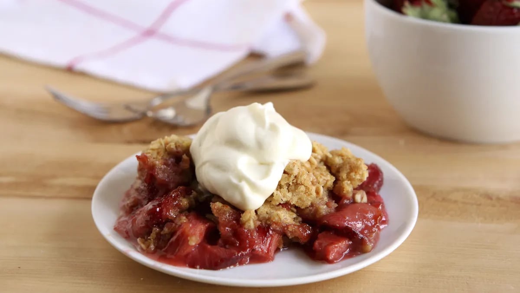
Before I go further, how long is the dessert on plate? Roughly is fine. 123 millimetres
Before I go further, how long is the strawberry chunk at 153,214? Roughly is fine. 39 millimetres
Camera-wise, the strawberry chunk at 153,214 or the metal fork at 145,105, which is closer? the strawberry chunk
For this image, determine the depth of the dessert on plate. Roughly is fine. 401 millimetres
